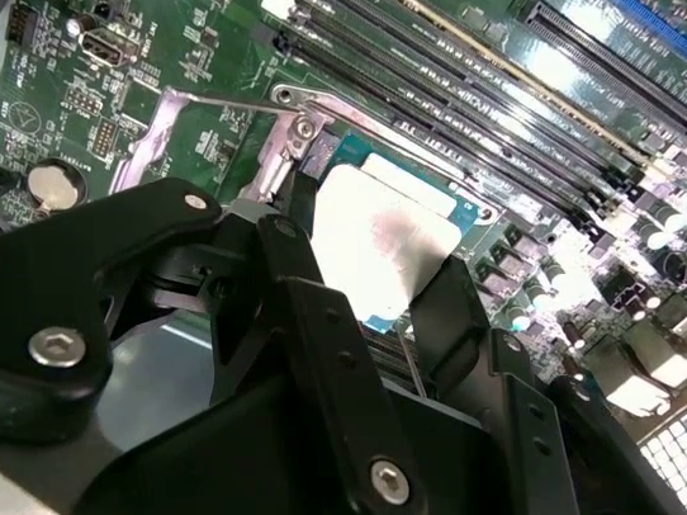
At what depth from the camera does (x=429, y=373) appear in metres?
0.136

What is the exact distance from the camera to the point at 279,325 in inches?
3.49

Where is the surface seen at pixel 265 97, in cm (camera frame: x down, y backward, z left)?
(-6.0, -19.0, 2.9)

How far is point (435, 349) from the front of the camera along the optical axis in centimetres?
14.0

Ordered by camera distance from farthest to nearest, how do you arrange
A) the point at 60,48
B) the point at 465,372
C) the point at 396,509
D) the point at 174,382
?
the point at 174,382 → the point at 60,48 → the point at 465,372 → the point at 396,509

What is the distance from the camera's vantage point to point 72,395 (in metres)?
0.060

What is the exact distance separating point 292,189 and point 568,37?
0.110 meters

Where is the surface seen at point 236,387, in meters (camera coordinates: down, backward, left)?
(0.025, -0.095, 0.021)

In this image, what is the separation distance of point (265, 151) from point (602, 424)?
144 millimetres

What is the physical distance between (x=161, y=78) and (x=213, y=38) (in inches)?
0.99

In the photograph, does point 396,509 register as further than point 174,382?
No

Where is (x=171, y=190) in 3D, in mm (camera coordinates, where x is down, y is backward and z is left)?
(-14, -107, 37)

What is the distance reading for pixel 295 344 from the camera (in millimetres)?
82

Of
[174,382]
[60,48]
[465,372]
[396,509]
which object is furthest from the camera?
[174,382]

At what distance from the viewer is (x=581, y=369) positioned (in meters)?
0.243

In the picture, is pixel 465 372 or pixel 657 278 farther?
pixel 657 278

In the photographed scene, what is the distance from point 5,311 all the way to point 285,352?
0.136 ft

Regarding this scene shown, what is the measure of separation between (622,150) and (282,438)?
177mm

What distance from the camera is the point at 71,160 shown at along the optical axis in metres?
0.203

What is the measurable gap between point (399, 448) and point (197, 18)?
0.541ft

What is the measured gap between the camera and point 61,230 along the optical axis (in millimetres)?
82

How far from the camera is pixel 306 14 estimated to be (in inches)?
6.65

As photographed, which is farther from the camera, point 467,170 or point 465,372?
point 467,170
